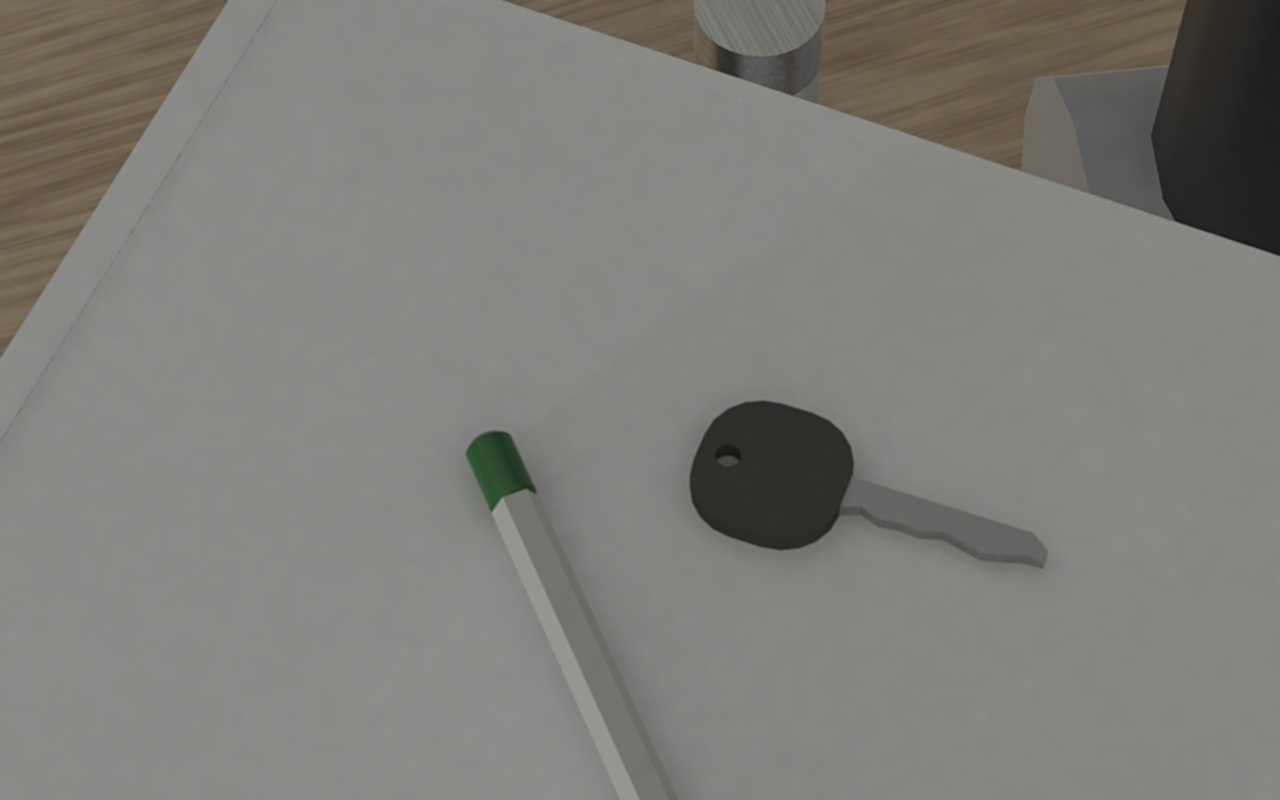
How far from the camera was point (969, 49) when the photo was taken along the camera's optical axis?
6.576ft

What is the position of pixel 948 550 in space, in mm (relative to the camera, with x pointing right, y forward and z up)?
(47, 535, -23)

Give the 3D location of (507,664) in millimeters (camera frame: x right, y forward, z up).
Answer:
(-20, 525, -39)

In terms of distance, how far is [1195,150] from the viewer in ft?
2.697

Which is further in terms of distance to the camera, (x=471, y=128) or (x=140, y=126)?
(x=140, y=126)

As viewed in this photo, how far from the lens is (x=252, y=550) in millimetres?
536

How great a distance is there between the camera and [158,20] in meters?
2.020

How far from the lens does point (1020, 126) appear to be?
197.4 cm

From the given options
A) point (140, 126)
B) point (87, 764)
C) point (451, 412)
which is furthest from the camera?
point (140, 126)

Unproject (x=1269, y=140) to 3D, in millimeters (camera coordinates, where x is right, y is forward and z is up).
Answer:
(141, 791, 58)

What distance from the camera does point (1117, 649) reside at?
52.5 centimetres

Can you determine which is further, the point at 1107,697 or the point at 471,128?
the point at 471,128

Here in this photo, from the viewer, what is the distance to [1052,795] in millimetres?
512

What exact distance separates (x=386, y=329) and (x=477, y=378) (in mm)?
17

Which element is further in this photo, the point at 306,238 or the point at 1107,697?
the point at 306,238

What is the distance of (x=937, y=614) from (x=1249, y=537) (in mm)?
50

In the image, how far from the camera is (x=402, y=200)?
1.878 feet

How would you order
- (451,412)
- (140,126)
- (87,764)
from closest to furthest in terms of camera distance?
(87,764) → (451,412) → (140,126)

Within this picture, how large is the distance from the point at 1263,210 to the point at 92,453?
357 millimetres

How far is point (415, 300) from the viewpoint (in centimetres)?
56.1

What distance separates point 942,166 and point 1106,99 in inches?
12.10

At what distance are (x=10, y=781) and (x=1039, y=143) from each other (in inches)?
18.12

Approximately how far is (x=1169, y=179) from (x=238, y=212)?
0.334 m
